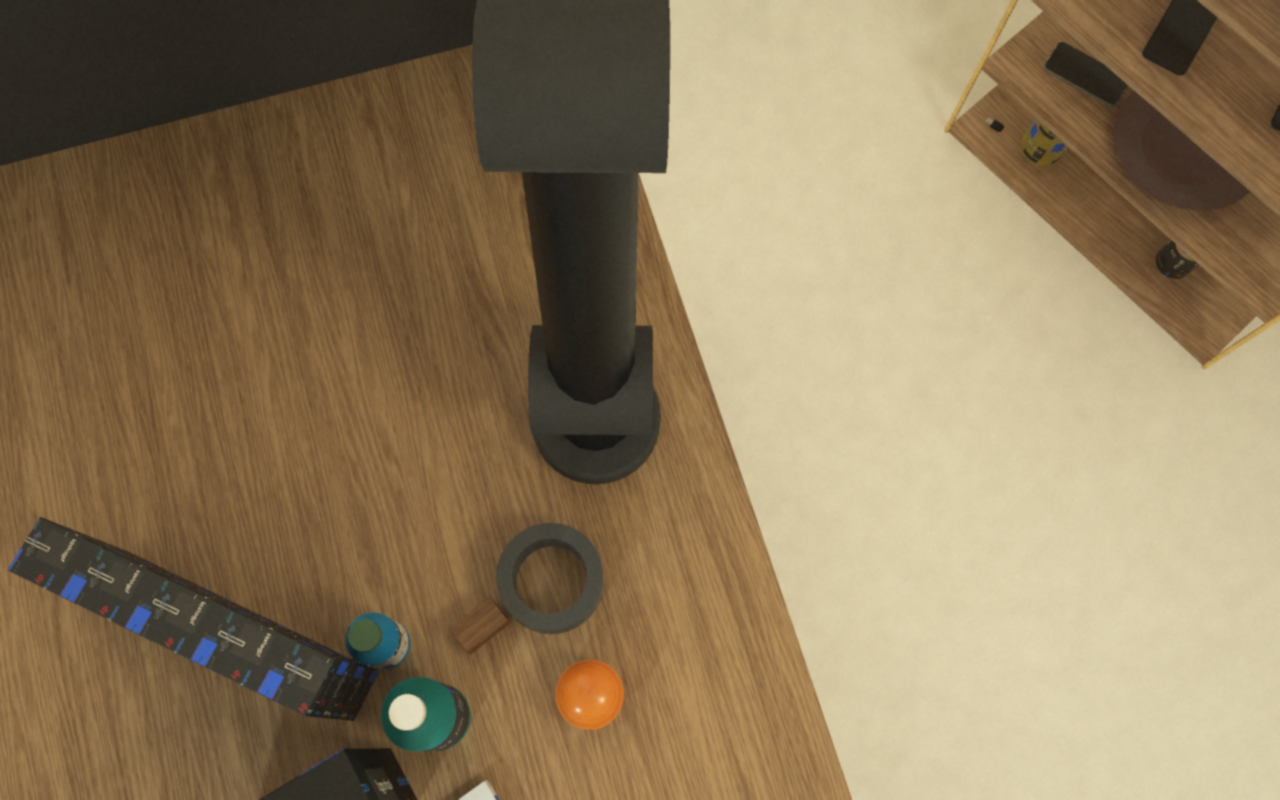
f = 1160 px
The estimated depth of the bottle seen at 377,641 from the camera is 110 cm.
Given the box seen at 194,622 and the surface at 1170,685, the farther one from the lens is the surface at 1170,685.
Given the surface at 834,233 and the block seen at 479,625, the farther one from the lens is the surface at 834,233.
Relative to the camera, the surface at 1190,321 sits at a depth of 220 cm.
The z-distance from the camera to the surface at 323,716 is 106 cm.
